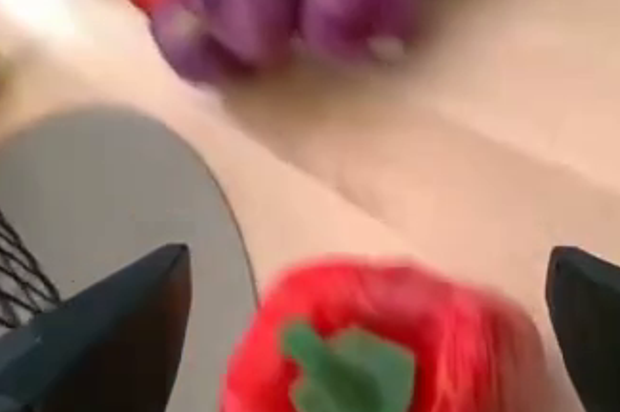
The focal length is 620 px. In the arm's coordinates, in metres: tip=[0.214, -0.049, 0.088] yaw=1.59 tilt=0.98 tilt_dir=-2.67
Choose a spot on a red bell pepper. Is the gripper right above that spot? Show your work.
Red bell pepper: pixel (374, 378)
Where the gripper would land: (456, 314)
Error right in the picture ≈ -0.018 m
Error up in the picture ≈ -0.013 m
Picture right, in the arm's axes = (cos(yaw), sin(yaw)) = (cos(1.59), sin(1.59)) = (-0.019, 1.000)
Picture up, in the arm's axes = (-sin(yaw), cos(yaw)) = (-1.000, -0.019)
Move = error right * picture right + error up * picture up = -0.018 * (-0.019, 1.000) + (-0.013) * (-1.000, -0.019) = (0.013, -0.018) m
Target = tip + move = (0.214, -0.049) + (0.013, -0.018) = (0.227, -0.067) m
Length of the move = sqrt(0.013^2 + (-0.018)^2) = 0.022 m
Lined up (within 0.02 m)? 0.022 >= 0.02, so no
